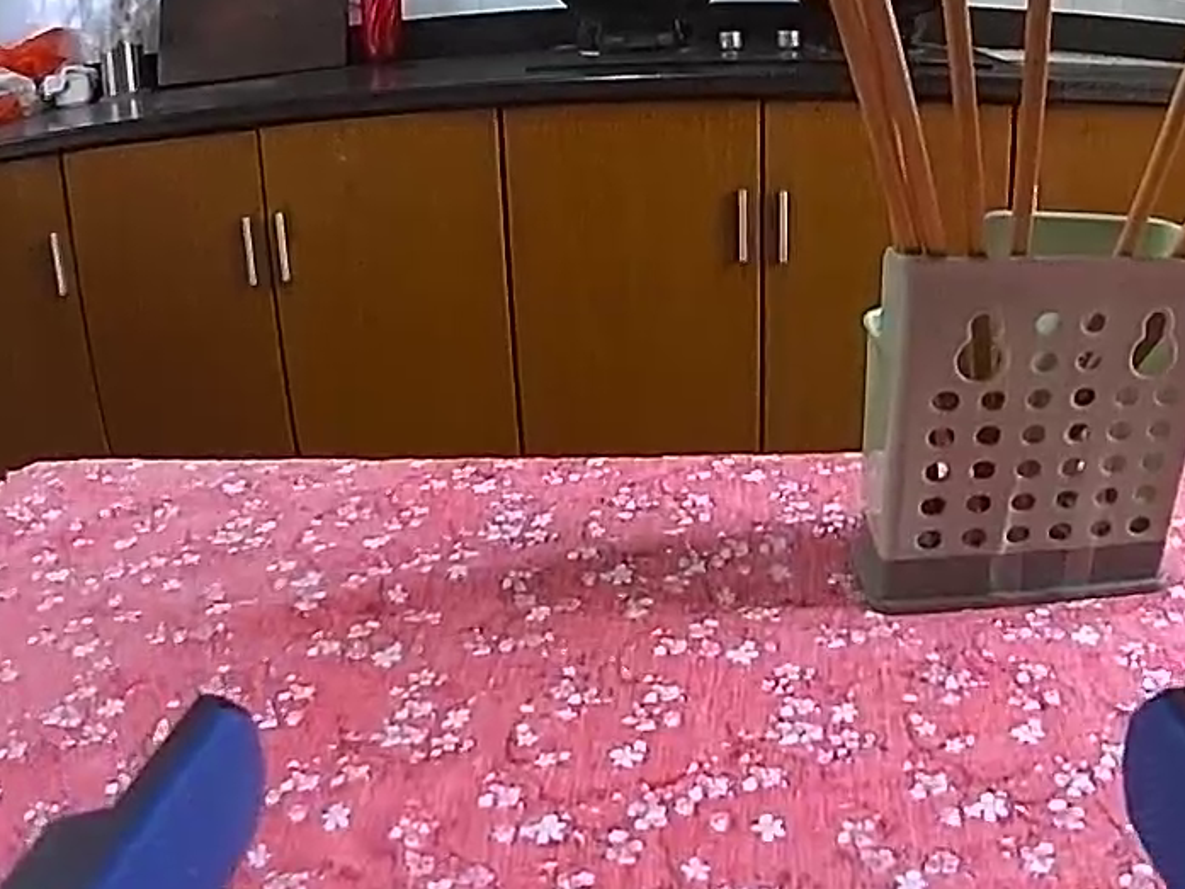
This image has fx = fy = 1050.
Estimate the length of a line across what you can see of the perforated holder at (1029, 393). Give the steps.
True span: about 15.0 cm
Edges: (1035, 598), (1052, 214)
Span in the image = sqrt((1052 - 1035)^2 + (598 - 214)^2) = 384 px
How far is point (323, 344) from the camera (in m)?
1.54
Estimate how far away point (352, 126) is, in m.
1.42
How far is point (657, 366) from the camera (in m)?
1.56
